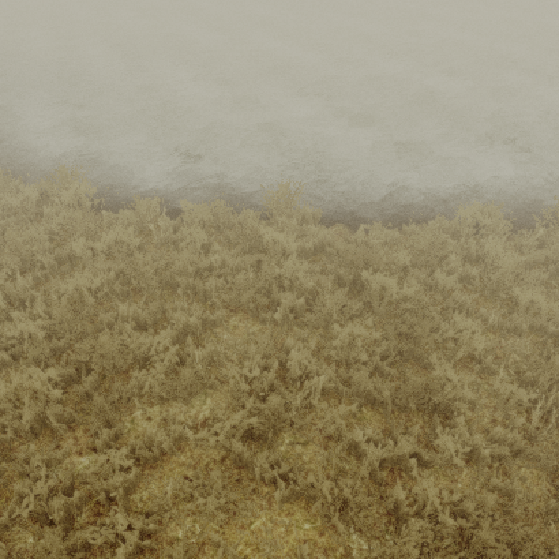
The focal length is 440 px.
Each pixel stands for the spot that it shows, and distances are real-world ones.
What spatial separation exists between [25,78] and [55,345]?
13448mm

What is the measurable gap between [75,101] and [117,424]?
11.7 metres

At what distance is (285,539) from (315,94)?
12.3 meters

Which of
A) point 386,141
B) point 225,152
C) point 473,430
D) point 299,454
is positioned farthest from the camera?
point 386,141

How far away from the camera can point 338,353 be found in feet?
17.4

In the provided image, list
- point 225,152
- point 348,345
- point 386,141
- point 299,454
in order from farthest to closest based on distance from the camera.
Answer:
point 386,141, point 225,152, point 348,345, point 299,454

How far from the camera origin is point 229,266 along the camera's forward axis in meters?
6.17

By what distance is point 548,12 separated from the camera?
2223cm

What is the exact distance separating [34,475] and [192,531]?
5.25ft

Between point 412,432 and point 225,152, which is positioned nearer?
point 412,432

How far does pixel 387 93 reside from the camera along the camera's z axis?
44.4 feet

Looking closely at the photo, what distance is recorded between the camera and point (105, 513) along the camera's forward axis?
3484mm

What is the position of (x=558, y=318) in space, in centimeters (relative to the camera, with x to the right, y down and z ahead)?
(329, 48, 579)

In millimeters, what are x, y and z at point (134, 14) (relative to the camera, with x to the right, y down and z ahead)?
(-8084, -14609, 23463)

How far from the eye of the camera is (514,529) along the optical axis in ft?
13.1

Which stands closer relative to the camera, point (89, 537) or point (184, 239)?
point (89, 537)

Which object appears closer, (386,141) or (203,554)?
(203,554)

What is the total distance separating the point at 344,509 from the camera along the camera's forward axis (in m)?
3.97

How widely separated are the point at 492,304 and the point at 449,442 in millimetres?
2693

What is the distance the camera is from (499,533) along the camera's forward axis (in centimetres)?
373

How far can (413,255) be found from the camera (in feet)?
21.7

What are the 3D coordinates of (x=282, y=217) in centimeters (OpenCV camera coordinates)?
(1, -98, 706)

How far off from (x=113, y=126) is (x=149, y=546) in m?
10.4
